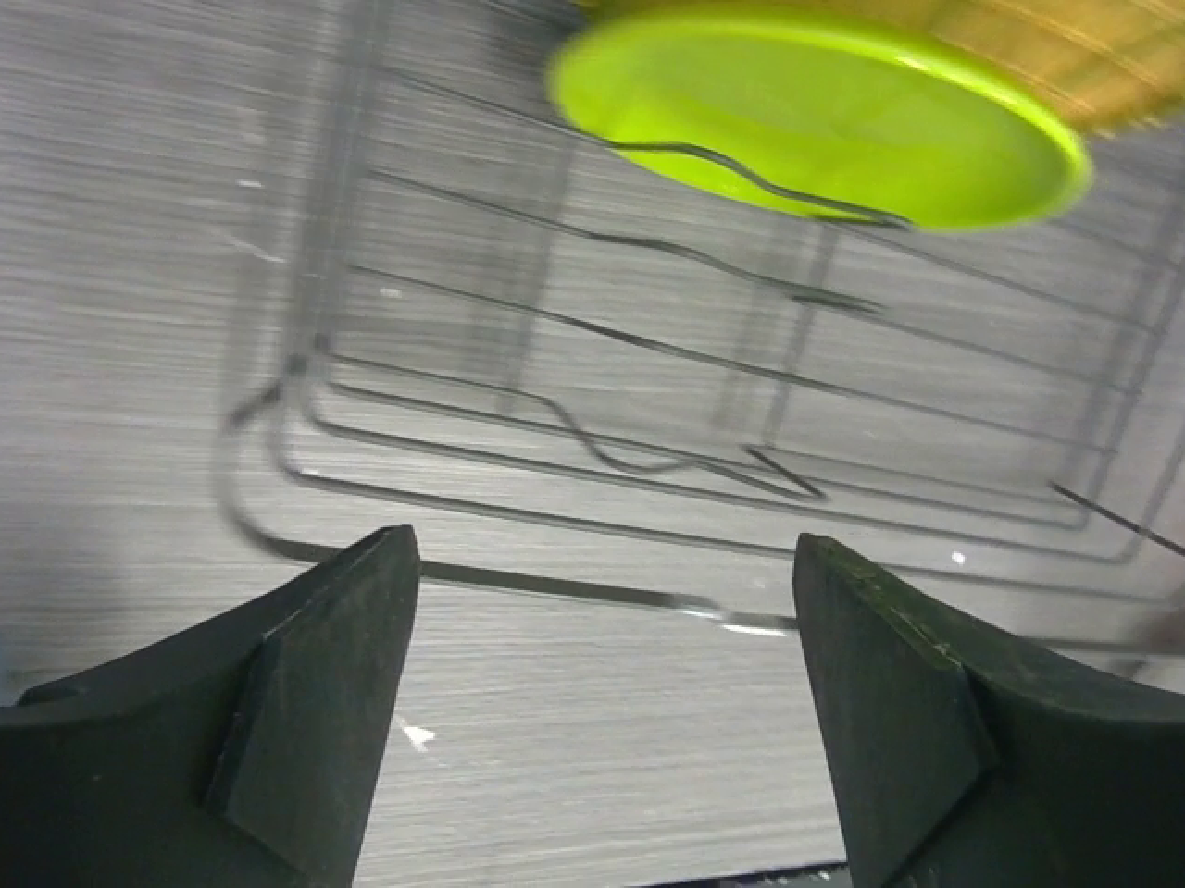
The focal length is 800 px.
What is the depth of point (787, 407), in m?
0.350
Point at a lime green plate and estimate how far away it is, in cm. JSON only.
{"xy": [863, 119], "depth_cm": 22.7}
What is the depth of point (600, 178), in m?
0.295
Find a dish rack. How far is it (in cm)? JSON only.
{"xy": [636, 370], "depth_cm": 32.3}
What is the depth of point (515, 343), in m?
0.305
